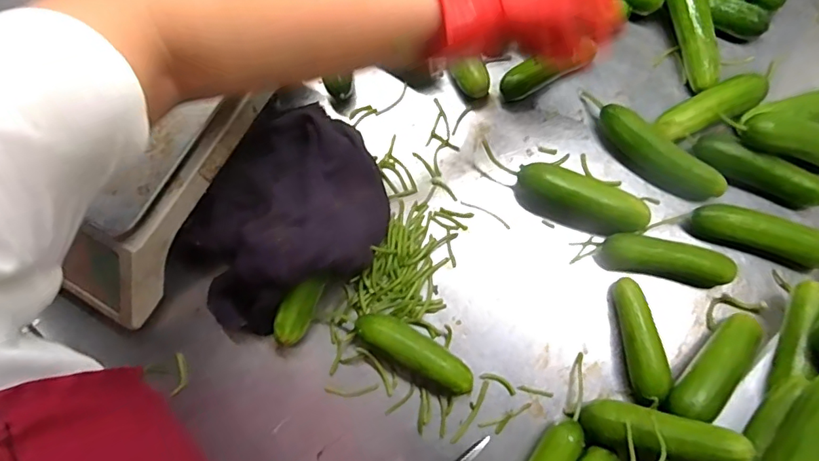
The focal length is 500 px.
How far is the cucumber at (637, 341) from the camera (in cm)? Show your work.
Edge pixels: (625, 277), (656, 405)
Actual size ≈ 11.6 cm
Size in the image = √((656 − 625)² + (405 − 277)²) = 132 px
Depth = focal length × actual size ÷ size in the image = 500 × 11.6 ÷ 132 = 43.9 cm
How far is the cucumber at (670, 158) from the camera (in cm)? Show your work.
Edge pixels: (600, 109), (722, 195)
Actual size ≈ 14.4 cm
Size in the image = √((722 − 600)² + (195 − 109)²) = 149 px
Depth = focal length × actual size ÷ size in the image = 500 × 14.4 ÷ 149 = 48.3 cm
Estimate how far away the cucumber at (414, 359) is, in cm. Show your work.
Edge pixels: (360, 316), (472, 388)
Actual size ≈ 11.8 cm
Size in the image = √((472 − 360)² + (388 − 316)²) = 133 px
Depth = focal length × actual size ÷ size in the image = 500 × 11.8 ÷ 133 = 44.4 cm
